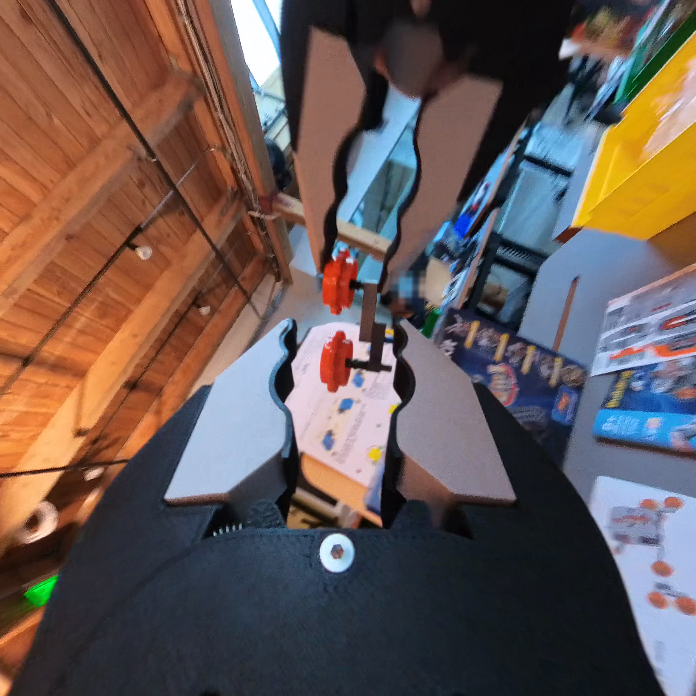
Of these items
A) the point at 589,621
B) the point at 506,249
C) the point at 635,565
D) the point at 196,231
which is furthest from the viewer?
the point at 196,231

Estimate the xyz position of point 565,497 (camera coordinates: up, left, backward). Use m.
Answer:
(-0.031, -0.046, -0.062)

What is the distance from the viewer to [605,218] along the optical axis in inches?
17.04

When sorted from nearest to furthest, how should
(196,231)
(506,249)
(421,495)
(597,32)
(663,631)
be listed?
1. (421,495)
2. (663,631)
3. (597,32)
4. (506,249)
5. (196,231)

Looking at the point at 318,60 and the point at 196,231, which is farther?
the point at 196,231

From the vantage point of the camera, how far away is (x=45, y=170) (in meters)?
1.915

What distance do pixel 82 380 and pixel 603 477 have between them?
12.333 feet

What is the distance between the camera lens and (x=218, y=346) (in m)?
4.412

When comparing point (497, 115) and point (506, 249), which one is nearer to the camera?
point (497, 115)

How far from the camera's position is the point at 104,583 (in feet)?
0.161

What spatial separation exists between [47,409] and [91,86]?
257.7 centimetres

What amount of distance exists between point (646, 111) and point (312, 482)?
2.633 ft

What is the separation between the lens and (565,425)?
16.47 inches

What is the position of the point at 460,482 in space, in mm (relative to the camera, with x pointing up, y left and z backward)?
(-29, -25, -65)

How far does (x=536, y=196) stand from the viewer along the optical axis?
12.775ft

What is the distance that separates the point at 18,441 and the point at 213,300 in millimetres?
2441

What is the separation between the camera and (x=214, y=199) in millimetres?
3413

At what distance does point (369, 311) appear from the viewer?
0.575ft

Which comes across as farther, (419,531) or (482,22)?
(482,22)

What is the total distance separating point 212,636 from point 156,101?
3.284m

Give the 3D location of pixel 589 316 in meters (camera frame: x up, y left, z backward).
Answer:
(0.052, -0.404, -0.497)

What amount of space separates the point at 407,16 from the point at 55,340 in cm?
338.5

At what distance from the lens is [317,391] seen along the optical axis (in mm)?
606
